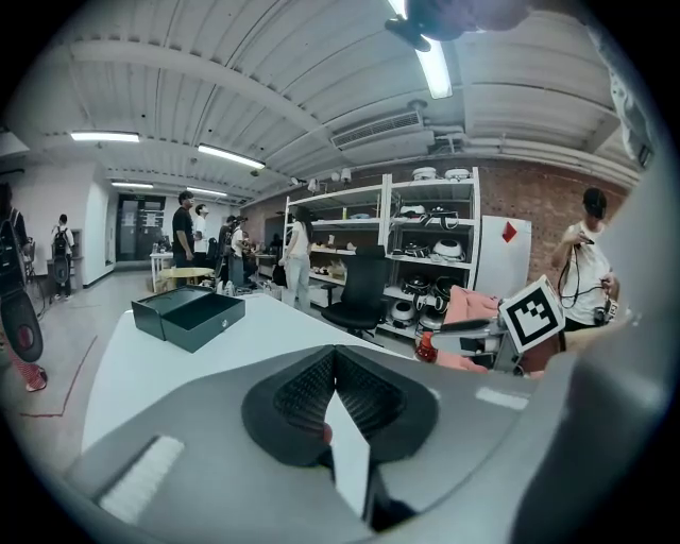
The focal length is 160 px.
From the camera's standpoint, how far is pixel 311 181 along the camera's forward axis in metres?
2.54

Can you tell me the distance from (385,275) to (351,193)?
1.27m

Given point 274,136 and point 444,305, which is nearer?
point 444,305

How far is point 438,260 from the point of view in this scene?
1.45 m

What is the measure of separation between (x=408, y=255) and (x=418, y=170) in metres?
0.99

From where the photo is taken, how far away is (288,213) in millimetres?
3140

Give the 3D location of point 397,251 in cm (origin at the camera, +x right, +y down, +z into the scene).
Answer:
(67.2, -19.4, 171.1)

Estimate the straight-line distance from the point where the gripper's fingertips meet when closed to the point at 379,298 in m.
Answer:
1.57

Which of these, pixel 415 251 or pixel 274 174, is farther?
pixel 274 174

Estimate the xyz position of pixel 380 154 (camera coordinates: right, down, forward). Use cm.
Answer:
(67.2, -176.5, 212.6)

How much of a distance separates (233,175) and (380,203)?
422.1cm

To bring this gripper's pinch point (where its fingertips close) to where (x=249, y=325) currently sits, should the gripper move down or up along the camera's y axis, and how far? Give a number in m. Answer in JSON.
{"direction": "down", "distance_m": 0.120}

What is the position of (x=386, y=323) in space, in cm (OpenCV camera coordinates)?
(59.6, 67.2, 185.5)

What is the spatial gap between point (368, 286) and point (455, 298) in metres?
0.89

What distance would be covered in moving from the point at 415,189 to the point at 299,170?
302.1cm

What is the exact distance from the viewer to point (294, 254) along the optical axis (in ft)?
6.51

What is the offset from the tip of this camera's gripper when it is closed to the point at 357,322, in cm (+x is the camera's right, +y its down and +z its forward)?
(15.2, 37.4, 111.9)

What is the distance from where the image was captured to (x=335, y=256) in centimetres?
292.6

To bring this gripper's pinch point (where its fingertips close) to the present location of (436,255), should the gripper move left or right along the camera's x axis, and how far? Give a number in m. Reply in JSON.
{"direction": "right", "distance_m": 0.981}

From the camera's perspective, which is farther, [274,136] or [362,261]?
[274,136]

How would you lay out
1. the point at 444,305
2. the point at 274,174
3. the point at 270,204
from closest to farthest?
1. the point at 444,305
2. the point at 274,174
3. the point at 270,204

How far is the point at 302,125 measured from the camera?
1.72 metres

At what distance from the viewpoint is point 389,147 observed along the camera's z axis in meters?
1.90

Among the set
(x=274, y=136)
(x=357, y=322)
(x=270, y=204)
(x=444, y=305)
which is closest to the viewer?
(x=357, y=322)

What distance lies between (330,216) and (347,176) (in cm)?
98.5

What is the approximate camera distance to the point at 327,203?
2723mm

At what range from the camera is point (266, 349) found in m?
0.35
